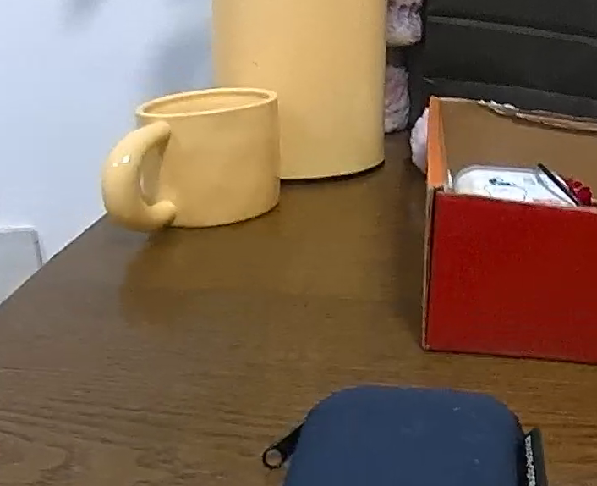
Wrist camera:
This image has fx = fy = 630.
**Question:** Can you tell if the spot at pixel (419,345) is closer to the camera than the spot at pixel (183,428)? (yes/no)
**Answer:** no

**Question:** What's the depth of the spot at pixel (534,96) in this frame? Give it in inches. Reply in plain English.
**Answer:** Around 22.7 inches.

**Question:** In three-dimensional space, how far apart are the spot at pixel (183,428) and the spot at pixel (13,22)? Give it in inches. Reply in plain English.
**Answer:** ~30.6 inches

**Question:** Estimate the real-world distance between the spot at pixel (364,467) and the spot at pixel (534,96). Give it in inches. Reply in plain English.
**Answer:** Approximately 20.5 inches.

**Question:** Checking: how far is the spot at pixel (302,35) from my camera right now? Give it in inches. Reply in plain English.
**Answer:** Roughly 17.5 inches from the viewpoint.

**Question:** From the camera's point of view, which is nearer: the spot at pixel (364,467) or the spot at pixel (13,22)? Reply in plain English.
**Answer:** Should be the spot at pixel (364,467).

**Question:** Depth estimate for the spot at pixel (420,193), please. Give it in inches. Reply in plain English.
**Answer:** Depth: 17.8 inches.

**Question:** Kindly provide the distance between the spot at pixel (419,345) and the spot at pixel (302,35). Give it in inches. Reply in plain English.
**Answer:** It comes to 10.7 inches.

